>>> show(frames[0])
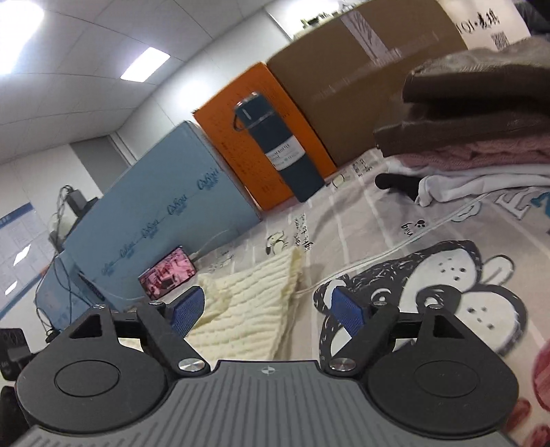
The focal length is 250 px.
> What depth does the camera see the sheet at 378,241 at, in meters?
I'd estimate 0.241 m.
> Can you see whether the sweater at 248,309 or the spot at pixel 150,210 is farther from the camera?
The spot at pixel 150,210 is farther.
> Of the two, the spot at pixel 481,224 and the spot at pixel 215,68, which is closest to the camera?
The spot at pixel 481,224.
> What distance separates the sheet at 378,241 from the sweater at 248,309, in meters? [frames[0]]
approx 0.151 m
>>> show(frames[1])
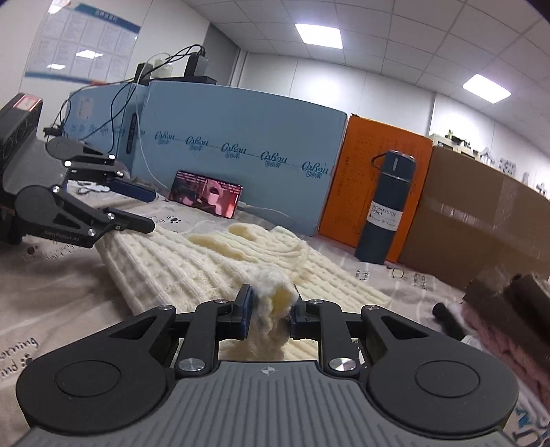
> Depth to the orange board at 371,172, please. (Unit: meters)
Approximately 0.520 m.
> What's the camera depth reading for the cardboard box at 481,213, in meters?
I'd say 0.406 m.
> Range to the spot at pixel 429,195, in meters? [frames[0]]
The depth is 0.220 m.
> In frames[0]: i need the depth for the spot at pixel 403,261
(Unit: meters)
The spot at pixel 403,261 sits about 0.194 m away.
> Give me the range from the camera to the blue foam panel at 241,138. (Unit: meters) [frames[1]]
Maybe 0.520 m.
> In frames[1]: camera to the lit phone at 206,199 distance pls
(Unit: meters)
It's 0.532 m away.
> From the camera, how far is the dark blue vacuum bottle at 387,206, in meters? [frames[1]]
Depth: 0.439 m.
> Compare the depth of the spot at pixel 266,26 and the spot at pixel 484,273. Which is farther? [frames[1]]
That would be the spot at pixel 266,26.
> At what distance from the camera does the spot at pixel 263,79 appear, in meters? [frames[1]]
Its depth is about 4.011 m.
